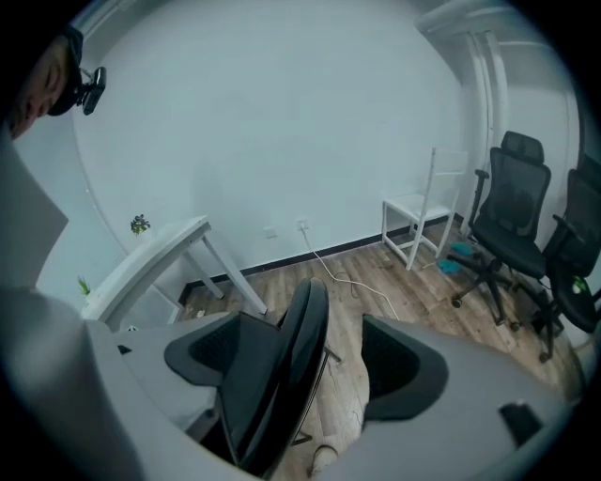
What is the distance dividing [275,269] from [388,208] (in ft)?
3.792

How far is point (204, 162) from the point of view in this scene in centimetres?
75.0

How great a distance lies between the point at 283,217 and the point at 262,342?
832 millimetres

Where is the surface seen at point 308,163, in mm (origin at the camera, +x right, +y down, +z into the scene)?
(56, -542, 859)

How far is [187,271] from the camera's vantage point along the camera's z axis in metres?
1.230

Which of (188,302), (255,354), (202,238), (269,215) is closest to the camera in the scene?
(255,354)

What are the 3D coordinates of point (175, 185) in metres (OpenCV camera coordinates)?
(-0.905, -0.439, 0.786)

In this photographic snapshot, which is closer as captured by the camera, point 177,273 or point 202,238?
point 202,238

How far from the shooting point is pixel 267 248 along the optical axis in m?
1.188

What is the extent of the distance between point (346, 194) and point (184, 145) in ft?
3.925

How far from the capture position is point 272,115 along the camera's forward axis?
66.3 cm

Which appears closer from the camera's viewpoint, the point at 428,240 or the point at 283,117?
the point at 283,117

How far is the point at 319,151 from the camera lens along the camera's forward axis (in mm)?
822

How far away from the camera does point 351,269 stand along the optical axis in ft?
3.641

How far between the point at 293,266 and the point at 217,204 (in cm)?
81.6

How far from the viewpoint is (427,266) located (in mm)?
918

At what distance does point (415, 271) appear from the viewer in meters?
0.927

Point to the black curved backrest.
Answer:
(299, 330)
